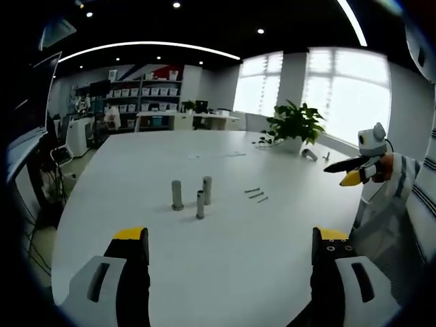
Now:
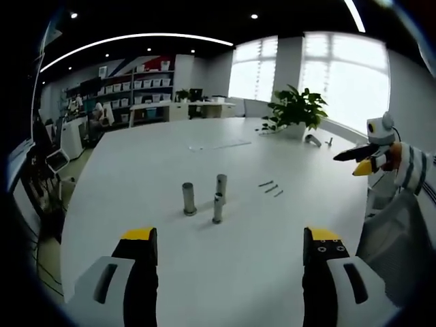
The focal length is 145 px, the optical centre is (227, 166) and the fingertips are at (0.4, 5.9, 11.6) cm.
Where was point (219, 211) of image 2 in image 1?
[201, 208]
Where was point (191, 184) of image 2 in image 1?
[179, 181]
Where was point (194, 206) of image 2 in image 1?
[181, 202]
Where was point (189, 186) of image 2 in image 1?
[178, 183]
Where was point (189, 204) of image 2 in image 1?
[177, 200]
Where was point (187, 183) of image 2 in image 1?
[176, 181]
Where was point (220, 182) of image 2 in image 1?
[205, 183]
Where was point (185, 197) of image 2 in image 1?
[174, 193]
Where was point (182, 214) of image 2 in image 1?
[170, 209]
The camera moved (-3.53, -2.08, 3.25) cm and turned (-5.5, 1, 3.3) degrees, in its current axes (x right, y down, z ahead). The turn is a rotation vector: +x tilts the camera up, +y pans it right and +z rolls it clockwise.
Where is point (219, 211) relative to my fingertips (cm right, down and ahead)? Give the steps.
Match in image 1: (201, 208)
Lens distortion: small
With the camera's turn undone = (201, 208) rotated by (5.5, -1, -3.3) degrees = (201, 195)
Parallax in x = 201 - 219 = -18 px
Pixels from centre = 201 - 227 = -26 px
Depth = (focal length · move right - pixels from centre · move ahead) / parallax = (145 · (-3.53) - (-26) · 3.25) / (-18) = (-511.85 - (-84.5)) / (-18) = -427.35 / (-18) = 23.7 cm
Right of the camera ≈ -1.4 cm
Down from the camera ≈ 7.6 cm
Offset = (right, down, depth) - fingertips = (-1.4, 7.6, 23.7) - (0.4, 5.9, 11.6) = (-1.8, 1.7, 12.1) cm
Would closing now pinch that exact spot? no
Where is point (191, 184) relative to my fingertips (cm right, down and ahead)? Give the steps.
Match in image 1: (179, 181)
Lens distortion: small
With the camera's turn undone = (179, 181) rotated by (5.5, -1, -3.3) degrees = (177, 170)
Parallax in x = 177 - 191 = -14 px
Pixels from centre = 177 - 227 = -50 px
Depth = (focal length · move right - pixels from centre · move ahead) / parallax = (145 · (-3.53) - (-50) · 3.25) / (-14) = (-511.85 - (-162.5)) / (-14) = -349.35 / (-14) = 25.0 cm
Right of the camera ≈ -6.5 cm
Down from the camera ≈ 3.1 cm
Offset = (right, down, depth) - fingertips = (-6.5, 3.1, 25.0) - (0.4, 5.9, 11.6) = (-6.9, -2.8, 13.4) cm
Would closing now pinch that exact spot? no
